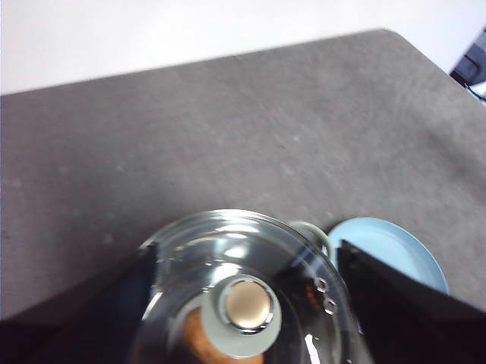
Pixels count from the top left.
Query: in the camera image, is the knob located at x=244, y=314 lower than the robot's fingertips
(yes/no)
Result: Yes
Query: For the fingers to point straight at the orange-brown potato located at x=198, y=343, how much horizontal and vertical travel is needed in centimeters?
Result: Left 5.0 cm, down 20.2 cm
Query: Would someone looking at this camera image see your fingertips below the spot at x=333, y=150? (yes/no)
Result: Yes
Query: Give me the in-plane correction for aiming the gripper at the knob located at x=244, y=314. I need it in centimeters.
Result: Left 0.3 cm, down 12.8 cm
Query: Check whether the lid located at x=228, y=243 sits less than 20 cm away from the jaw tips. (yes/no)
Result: No
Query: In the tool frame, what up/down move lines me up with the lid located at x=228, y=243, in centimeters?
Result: Down 13.7 cm
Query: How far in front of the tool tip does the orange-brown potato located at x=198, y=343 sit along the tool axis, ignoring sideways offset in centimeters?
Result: 15.4 cm
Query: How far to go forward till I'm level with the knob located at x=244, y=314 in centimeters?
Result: 11.1 cm
